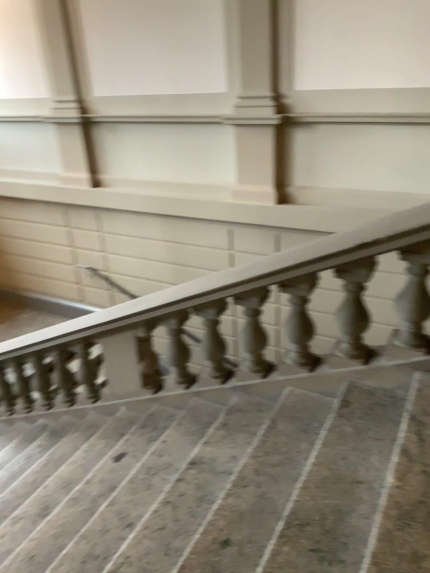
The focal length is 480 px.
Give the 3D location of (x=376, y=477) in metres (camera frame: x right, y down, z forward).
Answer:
(0.67, 0.81, 1.97)

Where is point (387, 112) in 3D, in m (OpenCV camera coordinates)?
(1.60, -1.55, 4.39)

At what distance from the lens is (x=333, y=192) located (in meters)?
4.94

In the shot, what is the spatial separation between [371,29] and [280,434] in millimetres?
3675

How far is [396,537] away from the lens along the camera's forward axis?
1.57 m

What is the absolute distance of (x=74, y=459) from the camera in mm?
3279

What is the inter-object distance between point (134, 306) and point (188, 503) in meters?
1.40

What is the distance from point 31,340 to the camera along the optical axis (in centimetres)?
387

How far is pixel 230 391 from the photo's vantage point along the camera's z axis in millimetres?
3084

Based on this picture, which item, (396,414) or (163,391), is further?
(163,391)

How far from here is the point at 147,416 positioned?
340 centimetres

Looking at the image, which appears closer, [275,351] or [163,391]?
[275,351]

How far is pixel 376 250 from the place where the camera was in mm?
2238

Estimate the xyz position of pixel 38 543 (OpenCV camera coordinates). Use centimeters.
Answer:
(-92, 138, 249)

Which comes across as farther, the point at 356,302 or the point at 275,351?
the point at 275,351

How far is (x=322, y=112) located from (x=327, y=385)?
3.06 metres

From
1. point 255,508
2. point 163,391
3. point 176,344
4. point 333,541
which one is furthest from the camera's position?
point 163,391

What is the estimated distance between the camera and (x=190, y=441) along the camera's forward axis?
2.87 m

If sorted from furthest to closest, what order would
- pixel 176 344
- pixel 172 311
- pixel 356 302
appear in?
pixel 176 344
pixel 172 311
pixel 356 302

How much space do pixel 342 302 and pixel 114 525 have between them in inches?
63.3

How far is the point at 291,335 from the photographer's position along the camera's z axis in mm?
2697

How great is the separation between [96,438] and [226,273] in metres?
1.60

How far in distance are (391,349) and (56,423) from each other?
289 cm
